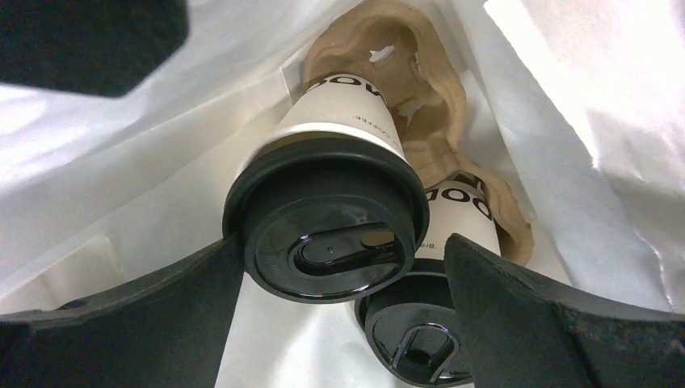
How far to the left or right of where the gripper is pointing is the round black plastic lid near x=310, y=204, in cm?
1.1 cm to the left
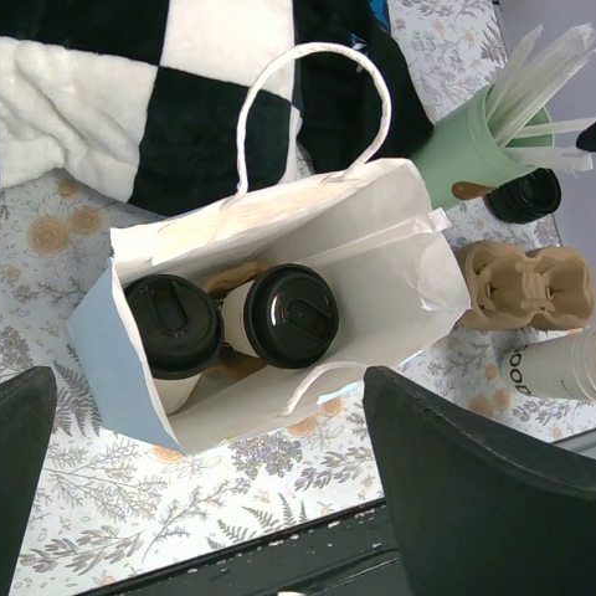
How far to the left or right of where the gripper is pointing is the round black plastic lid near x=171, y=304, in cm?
3.5 cm to the left
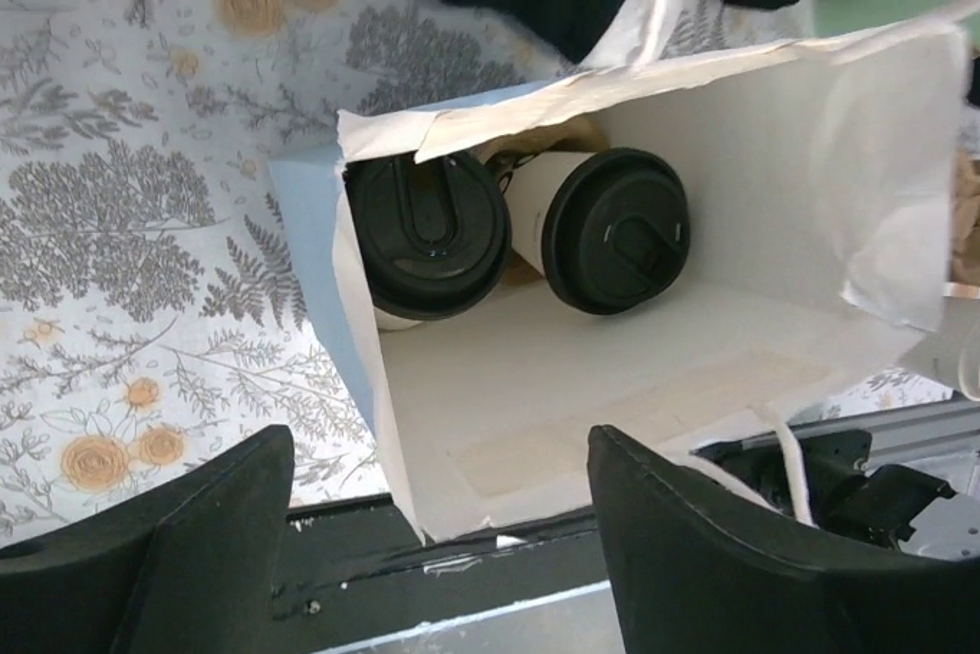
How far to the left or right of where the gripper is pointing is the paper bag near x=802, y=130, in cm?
15.0 cm to the right
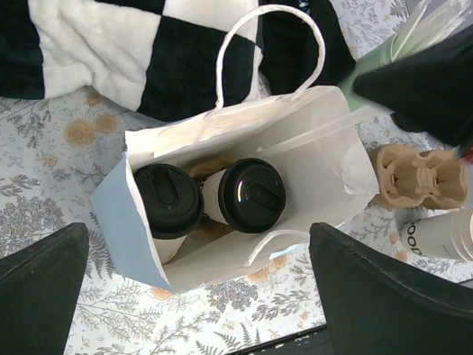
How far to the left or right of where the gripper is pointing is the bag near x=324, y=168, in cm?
12.7 cm to the right
